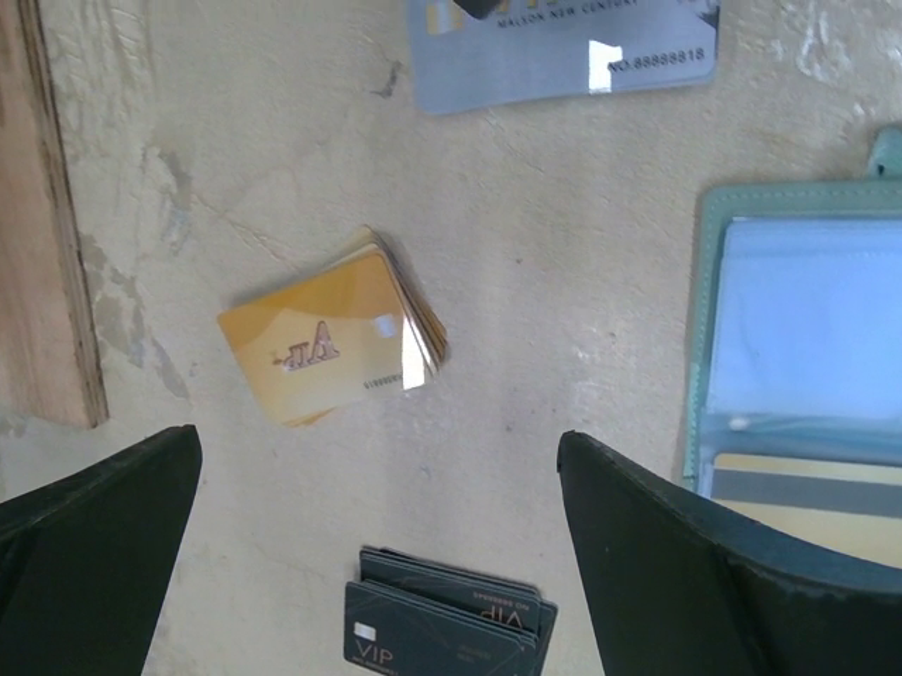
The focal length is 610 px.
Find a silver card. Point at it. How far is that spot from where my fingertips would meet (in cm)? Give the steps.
Where the fingertips would meet: at (376, 443), depth ≈ 14.8 cm
Silver card: at (551, 48), depth ≈ 17.5 cm
Ahead = object depth - fingertip depth = 17.5 - 14.8 = 2.7 cm
Right of the fingertips ≈ 4.9 cm
Down from the fingertips ≈ -11.0 cm
Total distance = sqrt(ahead^2 + right^2 + down^2) = sqrt(2.7^2 + 4.9^2 + (-11.0)^2) = 12.3 cm
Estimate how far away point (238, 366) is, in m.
0.279
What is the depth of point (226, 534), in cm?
32.5
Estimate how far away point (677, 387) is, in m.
0.213
